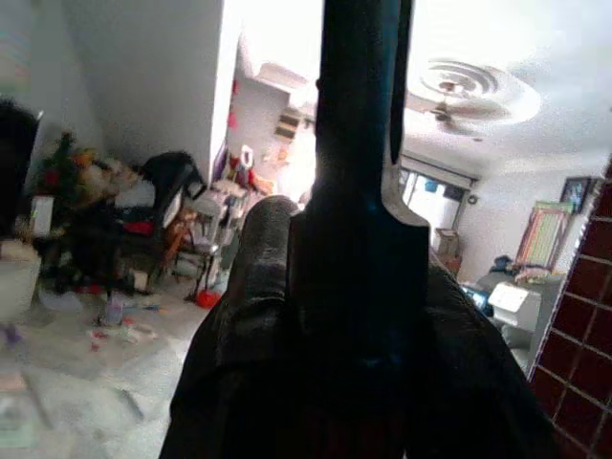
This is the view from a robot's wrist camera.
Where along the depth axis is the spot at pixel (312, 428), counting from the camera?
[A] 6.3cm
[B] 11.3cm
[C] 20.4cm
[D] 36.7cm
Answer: A
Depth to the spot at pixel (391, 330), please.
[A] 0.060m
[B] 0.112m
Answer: A
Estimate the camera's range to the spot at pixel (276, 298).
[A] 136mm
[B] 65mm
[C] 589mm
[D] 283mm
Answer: B
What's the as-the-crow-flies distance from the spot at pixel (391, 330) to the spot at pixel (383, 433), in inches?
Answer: 0.7in.
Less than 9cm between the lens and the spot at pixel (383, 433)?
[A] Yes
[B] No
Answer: A
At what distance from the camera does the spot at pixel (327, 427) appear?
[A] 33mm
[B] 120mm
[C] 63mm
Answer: C
